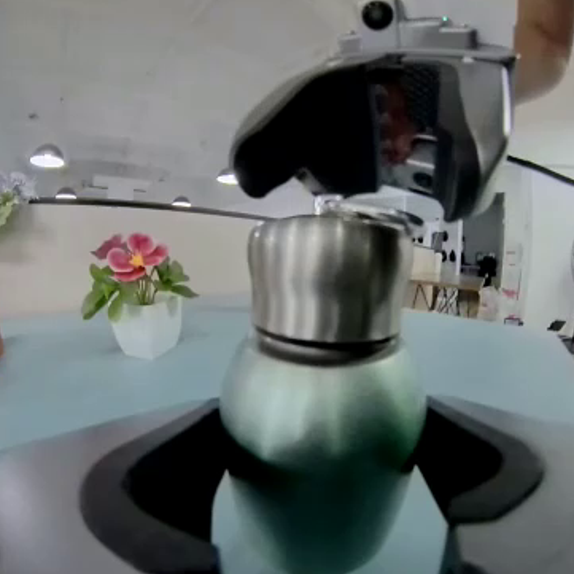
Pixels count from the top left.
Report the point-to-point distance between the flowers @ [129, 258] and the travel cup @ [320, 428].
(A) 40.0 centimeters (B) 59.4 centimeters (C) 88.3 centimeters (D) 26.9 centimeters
(D)
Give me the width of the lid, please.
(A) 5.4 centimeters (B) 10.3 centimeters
(A)
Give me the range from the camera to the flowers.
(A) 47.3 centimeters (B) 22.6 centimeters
(B)
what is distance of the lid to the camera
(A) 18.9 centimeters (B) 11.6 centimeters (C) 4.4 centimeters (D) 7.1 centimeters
(D)
